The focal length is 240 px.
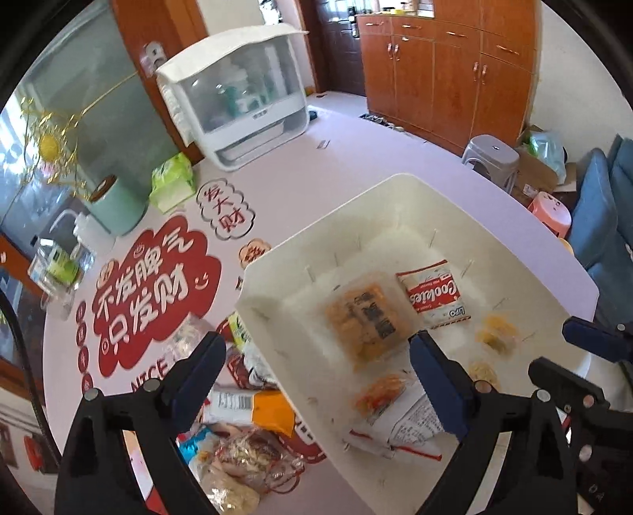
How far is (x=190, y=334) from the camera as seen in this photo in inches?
10.22

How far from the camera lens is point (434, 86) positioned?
3.924 ft

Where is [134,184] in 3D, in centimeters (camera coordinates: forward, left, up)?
(50.5, 49.6, 23.3)

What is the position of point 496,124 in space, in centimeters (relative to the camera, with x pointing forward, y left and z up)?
(102.0, -116.5, 92.4)

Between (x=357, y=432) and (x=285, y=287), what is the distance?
175mm

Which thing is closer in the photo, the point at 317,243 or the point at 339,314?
the point at 339,314

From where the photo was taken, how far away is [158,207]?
1.478 feet

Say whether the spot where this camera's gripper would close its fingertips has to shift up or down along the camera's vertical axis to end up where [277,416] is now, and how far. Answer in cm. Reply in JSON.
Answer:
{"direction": "down", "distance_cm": 9.9}

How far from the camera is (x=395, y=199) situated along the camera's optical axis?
0.932 ft

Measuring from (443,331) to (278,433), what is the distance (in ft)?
0.700

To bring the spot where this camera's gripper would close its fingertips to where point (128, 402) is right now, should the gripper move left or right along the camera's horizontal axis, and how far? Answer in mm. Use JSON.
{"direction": "left", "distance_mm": 61}

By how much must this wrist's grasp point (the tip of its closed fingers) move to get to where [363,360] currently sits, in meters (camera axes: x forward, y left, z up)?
(0.079, -0.045, -0.050)

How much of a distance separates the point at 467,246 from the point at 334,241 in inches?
6.09

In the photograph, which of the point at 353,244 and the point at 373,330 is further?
the point at 353,244

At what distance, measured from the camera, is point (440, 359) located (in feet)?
0.272

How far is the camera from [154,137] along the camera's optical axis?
0.467 metres

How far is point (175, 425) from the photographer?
0.194 ft

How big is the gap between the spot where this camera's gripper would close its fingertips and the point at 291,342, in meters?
0.144

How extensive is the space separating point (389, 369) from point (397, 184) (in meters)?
0.206

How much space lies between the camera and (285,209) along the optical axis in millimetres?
388

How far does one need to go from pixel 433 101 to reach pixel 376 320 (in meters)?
1.850

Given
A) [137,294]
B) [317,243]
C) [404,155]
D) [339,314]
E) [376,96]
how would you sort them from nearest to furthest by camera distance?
[339,314] < [317,243] < [137,294] < [404,155] < [376,96]

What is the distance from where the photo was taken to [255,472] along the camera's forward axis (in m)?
0.174

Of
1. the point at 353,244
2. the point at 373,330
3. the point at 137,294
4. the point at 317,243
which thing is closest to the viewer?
the point at 373,330

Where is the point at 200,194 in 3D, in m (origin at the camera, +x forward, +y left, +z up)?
(0.467, 0.247, 0.159)

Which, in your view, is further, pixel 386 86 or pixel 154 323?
pixel 386 86

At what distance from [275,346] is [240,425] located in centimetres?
9.6
